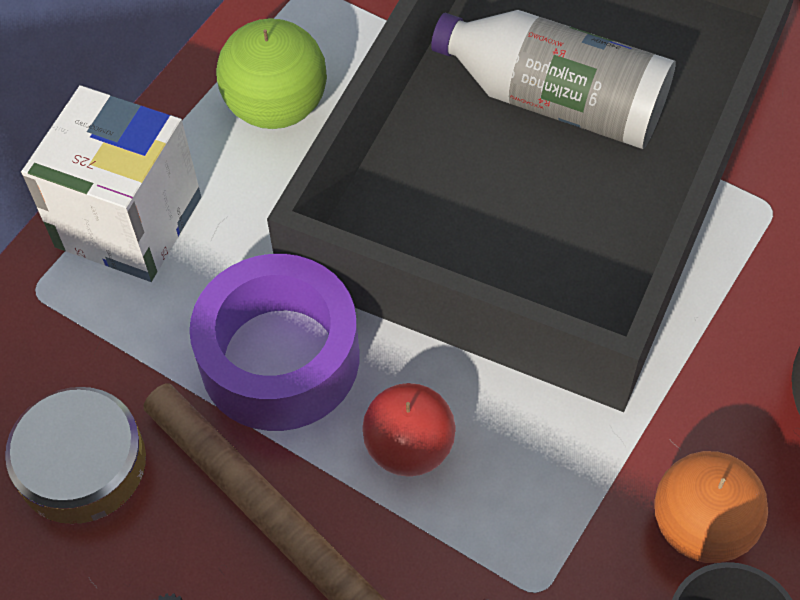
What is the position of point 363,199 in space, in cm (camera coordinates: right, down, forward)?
(-2.7, -7.4, 100.2)

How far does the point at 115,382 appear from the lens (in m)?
0.934

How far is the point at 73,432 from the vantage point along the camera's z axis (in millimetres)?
877

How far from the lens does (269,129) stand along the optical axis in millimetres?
1040

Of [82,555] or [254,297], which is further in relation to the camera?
[254,297]

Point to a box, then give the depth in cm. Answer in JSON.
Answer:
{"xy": [114, 182], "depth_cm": 90.1}

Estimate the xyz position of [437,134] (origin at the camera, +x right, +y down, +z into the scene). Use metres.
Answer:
(0.028, -0.125, 1.030)

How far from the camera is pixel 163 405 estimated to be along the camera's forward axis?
896mm

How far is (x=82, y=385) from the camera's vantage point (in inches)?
36.75

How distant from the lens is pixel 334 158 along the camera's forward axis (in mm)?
955

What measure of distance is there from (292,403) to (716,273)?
31.7 centimetres

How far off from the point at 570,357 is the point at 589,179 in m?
0.178

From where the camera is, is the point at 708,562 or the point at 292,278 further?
the point at 292,278

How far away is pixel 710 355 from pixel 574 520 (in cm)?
15.6

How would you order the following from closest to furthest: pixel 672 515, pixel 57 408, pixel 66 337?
1. pixel 672 515
2. pixel 57 408
3. pixel 66 337

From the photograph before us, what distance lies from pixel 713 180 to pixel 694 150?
0.107 meters

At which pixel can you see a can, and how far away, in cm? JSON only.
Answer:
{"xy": [76, 455], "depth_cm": 86.9}

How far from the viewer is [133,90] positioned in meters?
1.564

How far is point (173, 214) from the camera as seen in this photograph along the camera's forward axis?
0.969m
